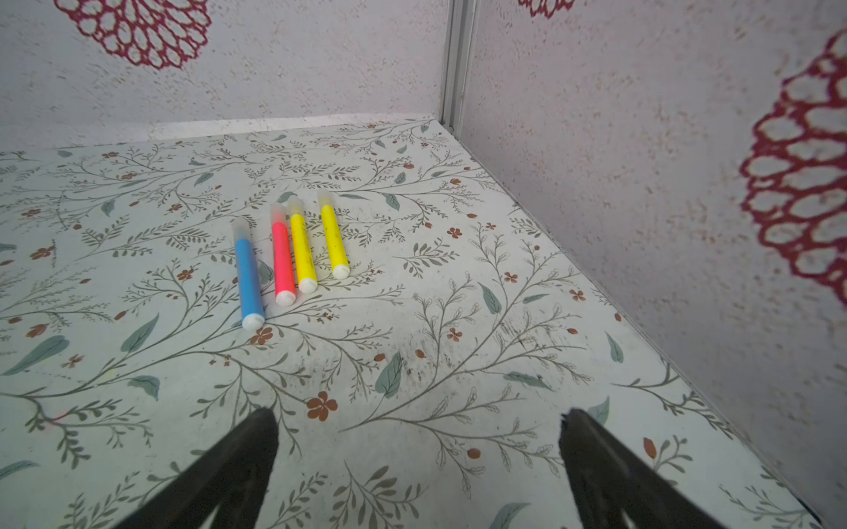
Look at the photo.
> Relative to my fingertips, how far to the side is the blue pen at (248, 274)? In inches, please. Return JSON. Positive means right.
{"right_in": -5.8}
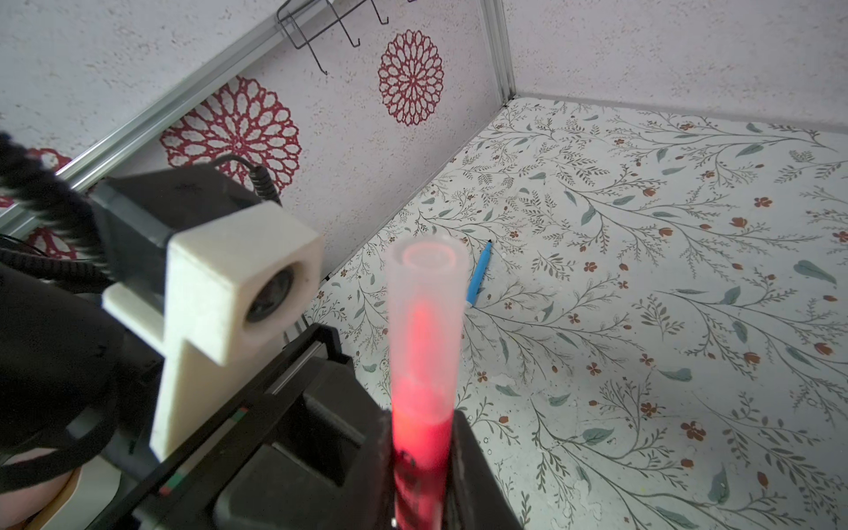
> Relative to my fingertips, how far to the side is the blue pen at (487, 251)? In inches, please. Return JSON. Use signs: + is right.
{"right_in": 4.6}
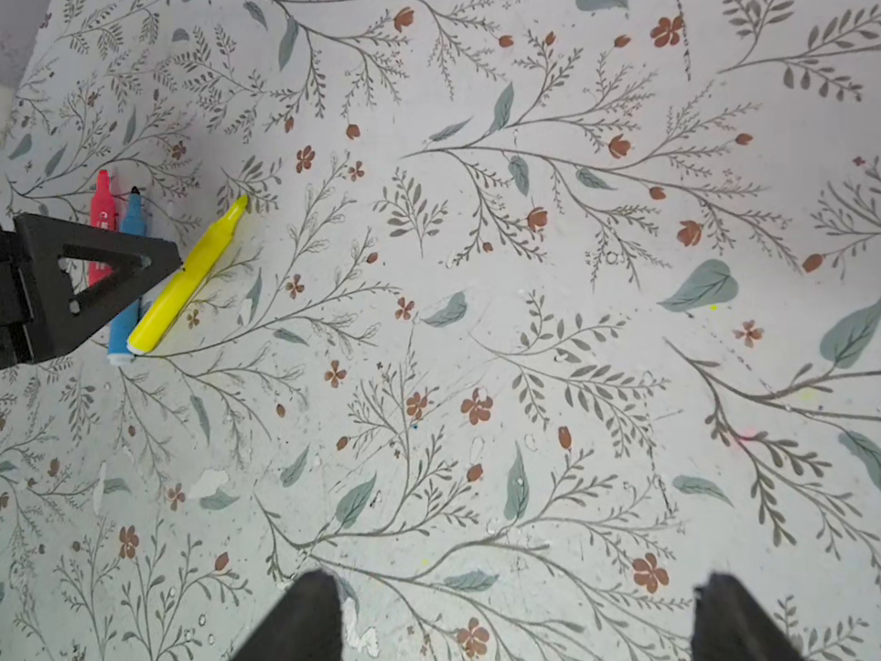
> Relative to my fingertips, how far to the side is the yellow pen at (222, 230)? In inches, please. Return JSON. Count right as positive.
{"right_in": -7.5}
